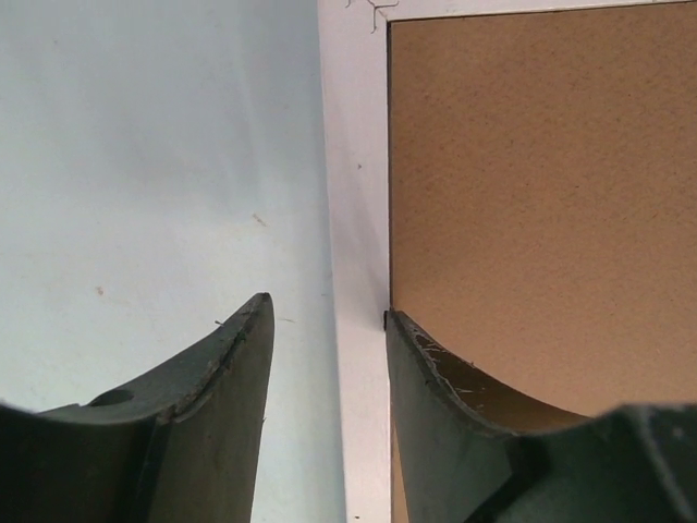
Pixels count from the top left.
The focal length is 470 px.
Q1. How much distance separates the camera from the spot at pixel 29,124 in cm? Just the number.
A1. 16.0

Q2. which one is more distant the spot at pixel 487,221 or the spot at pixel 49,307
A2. spot at pixel 49,307

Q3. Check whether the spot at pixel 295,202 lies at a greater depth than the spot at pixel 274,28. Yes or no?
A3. yes

